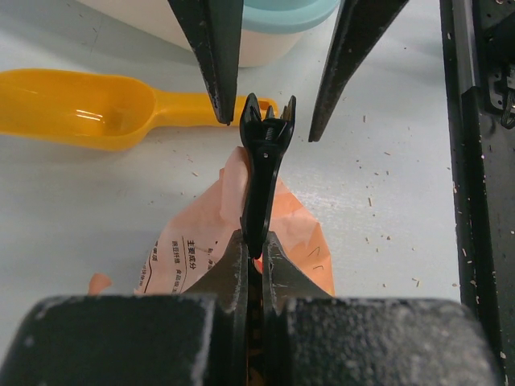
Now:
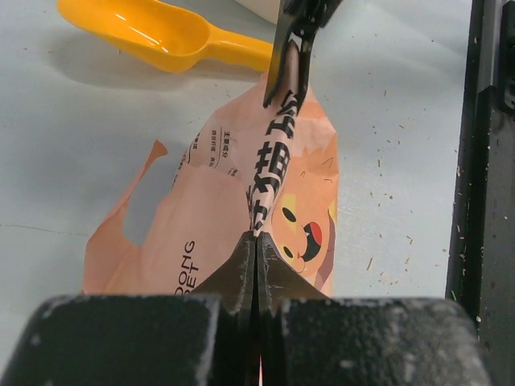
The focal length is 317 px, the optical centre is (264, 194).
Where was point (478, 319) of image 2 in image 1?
[503, 355]
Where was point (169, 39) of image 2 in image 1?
[110, 112]
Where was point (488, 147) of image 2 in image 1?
[482, 156]
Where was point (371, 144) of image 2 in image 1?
[358, 181]
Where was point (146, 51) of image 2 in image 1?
[83, 139]
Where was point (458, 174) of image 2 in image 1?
[455, 191]
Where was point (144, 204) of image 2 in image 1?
hidden
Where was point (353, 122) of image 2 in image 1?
[335, 161]
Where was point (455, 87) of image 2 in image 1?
[437, 95]
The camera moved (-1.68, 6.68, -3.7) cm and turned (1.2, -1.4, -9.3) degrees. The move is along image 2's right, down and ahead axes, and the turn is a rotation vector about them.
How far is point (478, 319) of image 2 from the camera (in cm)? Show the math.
Same point in image 1: (503, 355)
Lens distortion: small
With the camera's turn undone = (503, 355) rotated by (-1.2, 1.4, 9.3) degrees = (488, 405)
Disparity in y = 405 - 319 = 86 px
Pixels from centre = 405 - 194 = 211 px
Depth = (focal length * move down - pixels from centre * move ahead) / disparity = (317 * 6.68 - 211 * (-3.7)) / 86 = (2117.56 - (-780.7)) / 86 = 2898.26 / 86 = 33.7 cm
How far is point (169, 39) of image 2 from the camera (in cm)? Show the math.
Same point in image 1: (110, 112)
Lens distortion: small
With the camera's turn undone = (110, 112) rotated by (-1.2, 1.4, 9.3) degrees = (135, 97)
Disparity in y = 97 - 39 = 58 px
Pixels from centre = 97 - 194 = -97 px
Depth = (focal length * move down - pixels from centre * move ahead) / disparity = (317 * 6.68 - (-97) * (-3.7)) / 58 = (2117.56 - 358.9) / 58 = 1758.66 / 58 = 30.3 cm
